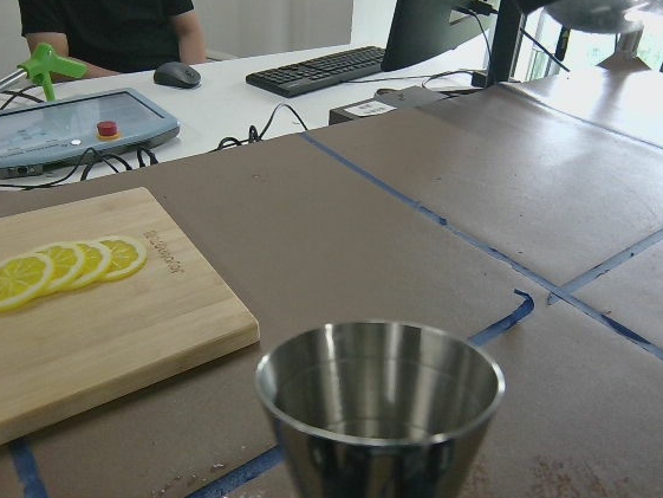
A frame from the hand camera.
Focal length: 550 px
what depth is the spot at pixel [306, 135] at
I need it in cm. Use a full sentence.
The spot at pixel [306, 135] has a depth from the camera of 71.7cm.
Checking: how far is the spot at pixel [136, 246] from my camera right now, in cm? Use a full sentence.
From the look of it, the spot at pixel [136, 246] is 44.6cm from the camera.
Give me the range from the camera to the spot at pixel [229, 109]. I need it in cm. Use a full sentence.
The distance between the lens and the spot at pixel [229, 109] is 107.1cm.
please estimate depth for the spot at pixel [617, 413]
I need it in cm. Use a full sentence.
The spot at pixel [617, 413] has a depth from the camera of 35.4cm.
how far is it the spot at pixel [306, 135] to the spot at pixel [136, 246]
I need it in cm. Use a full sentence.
The spot at pixel [306, 135] and the spot at pixel [136, 246] are 33.3cm apart.
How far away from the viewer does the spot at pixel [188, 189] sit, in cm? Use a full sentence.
The camera sees the spot at pixel [188, 189] at a depth of 57.7cm.
